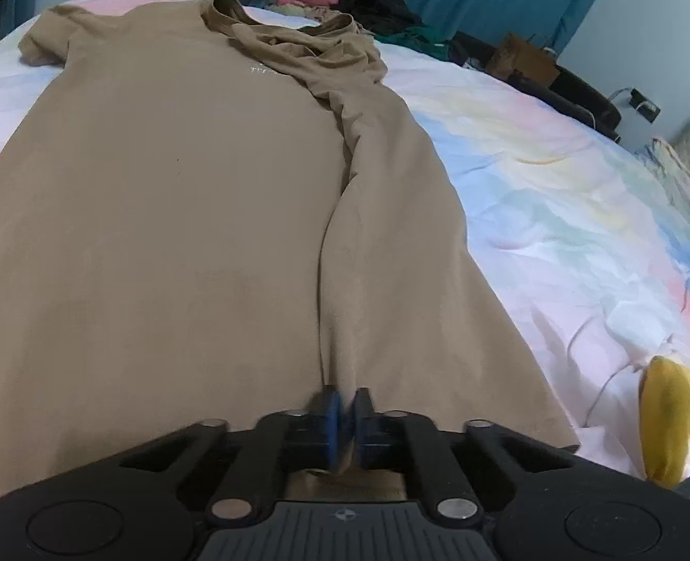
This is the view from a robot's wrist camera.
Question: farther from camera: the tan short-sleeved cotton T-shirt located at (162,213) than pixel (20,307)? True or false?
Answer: True.

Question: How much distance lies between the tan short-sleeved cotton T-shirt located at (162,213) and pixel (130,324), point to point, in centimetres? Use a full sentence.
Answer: Going straight from the tan short-sleeved cotton T-shirt located at (162,213) to pixel (130,324) covers 7.2 cm.

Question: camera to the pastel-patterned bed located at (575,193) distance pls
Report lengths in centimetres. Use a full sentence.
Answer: Measured from the camera, the pastel-patterned bed located at (575,193) is 49.1 cm away.

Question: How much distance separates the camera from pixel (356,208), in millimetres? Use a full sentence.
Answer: Measured from the camera, pixel (356,208) is 245 mm away.

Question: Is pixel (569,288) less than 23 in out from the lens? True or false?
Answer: True.

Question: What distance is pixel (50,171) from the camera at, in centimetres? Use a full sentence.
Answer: Looking through the camera, pixel (50,171) is about 18.5 cm away.

